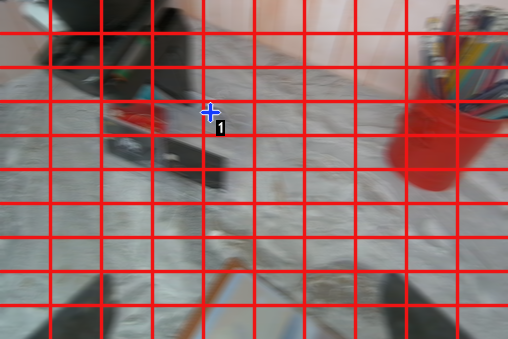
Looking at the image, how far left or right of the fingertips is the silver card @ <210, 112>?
1.2 in to the left
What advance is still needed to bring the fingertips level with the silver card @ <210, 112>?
around 6.9 in
